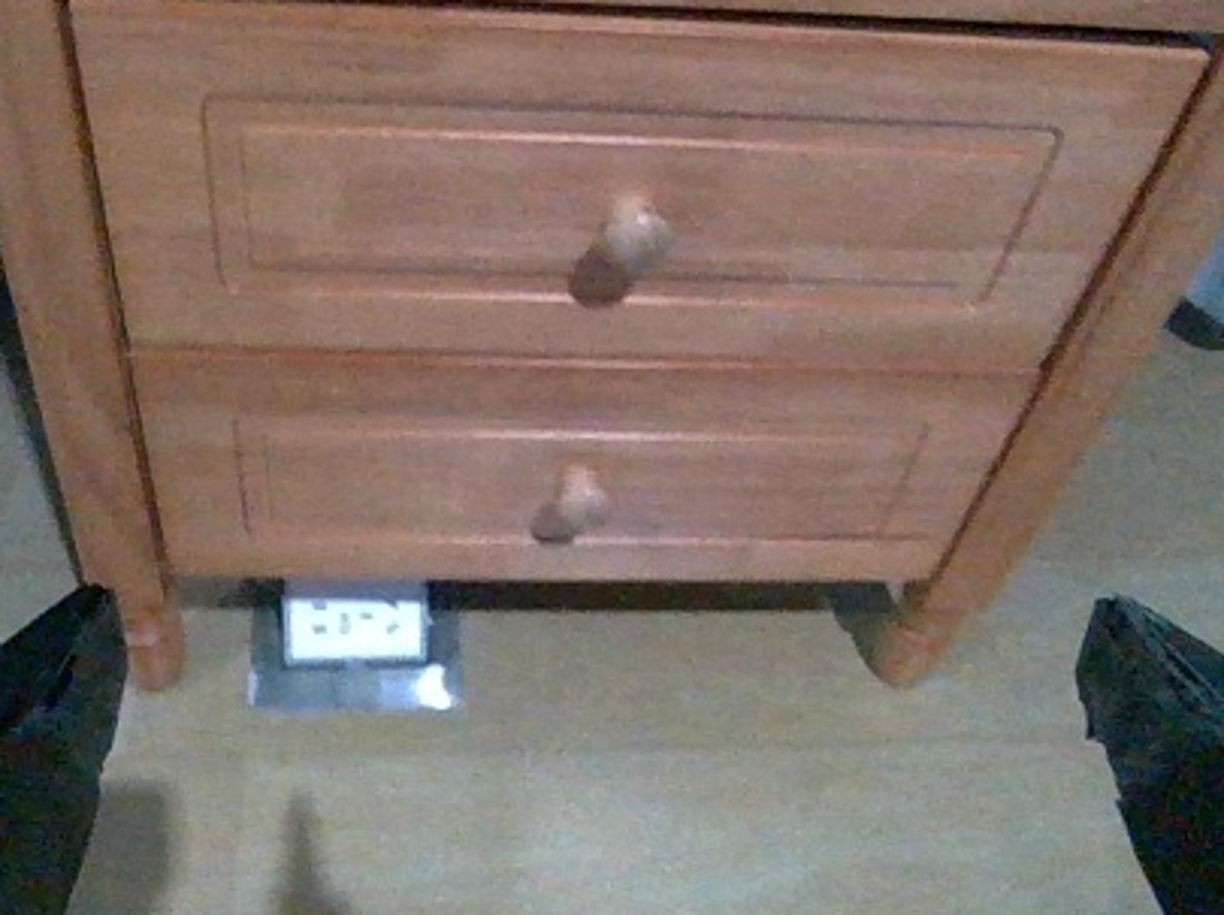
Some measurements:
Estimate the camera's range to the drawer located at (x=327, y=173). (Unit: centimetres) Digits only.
40.4
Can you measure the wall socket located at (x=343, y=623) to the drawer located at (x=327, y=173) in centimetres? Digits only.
33.0
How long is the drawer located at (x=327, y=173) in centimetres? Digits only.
36.1
